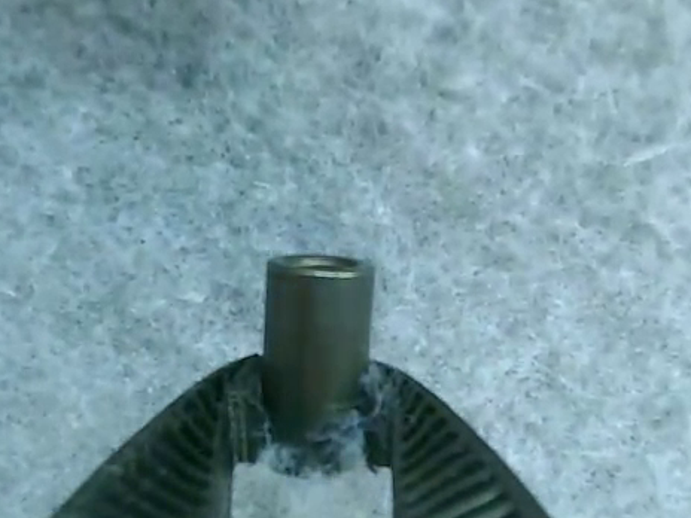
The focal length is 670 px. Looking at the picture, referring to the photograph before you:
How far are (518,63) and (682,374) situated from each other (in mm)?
80

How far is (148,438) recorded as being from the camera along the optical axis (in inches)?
3.75

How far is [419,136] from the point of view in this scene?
14.7 centimetres

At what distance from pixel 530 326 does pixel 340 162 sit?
5.6cm

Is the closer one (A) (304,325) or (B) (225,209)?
(A) (304,325)

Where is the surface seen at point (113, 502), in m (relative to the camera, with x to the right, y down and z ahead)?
(-0.029, 0.030, 0.084)

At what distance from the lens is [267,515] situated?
153 millimetres

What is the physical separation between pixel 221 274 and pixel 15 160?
1.97 inches

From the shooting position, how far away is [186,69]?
145mm

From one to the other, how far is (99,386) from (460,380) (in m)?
0.080

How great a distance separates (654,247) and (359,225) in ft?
0.218

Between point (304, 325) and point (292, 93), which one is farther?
point (292, 93)

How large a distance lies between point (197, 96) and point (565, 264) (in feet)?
0.293

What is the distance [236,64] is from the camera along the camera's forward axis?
0.477ft

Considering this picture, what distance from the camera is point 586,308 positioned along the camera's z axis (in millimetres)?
151

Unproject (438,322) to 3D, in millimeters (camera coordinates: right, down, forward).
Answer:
(21, 14, 151)

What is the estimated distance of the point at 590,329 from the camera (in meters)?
0.152

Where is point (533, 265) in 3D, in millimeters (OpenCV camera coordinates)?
(42, 1, 150)

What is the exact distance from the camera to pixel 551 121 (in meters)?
0.148

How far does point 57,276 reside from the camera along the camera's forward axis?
0.148 meters

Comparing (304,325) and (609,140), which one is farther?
(609,140)
